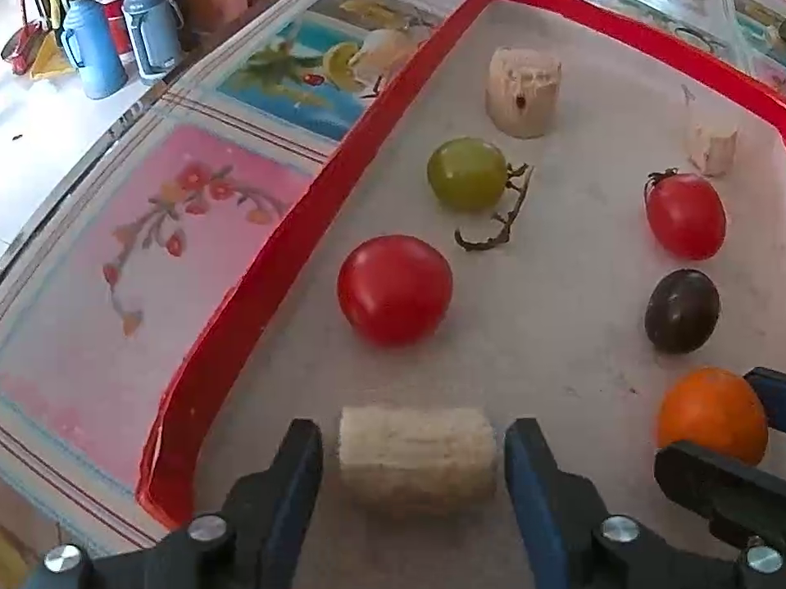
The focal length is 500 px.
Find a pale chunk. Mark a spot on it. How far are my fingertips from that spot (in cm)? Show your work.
Where the fingertips would meet: pixel (410, 433), depth ≈ 13.1 cm
Pale chunk: pixel (416, 457), depth ≈ 10.5 cm
Ahead = object depth - fingertip depth = 10.5 - 13.1 = -2.6 cm
Right of the fingertips ≈ 0.1 cm
Down from the fingertips ≈ -0.1 cm
Total distance = sqrt(ahead^2 + right^2 + down^2) = sqrt((-2.6)^2 + 0.1^2 + (-0.1)^2) = 2.6 cm
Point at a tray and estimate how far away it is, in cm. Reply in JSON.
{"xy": [255, 279], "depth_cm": 12.7}
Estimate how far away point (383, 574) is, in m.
0.114
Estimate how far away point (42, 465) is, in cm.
11.5
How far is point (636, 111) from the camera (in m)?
0.223
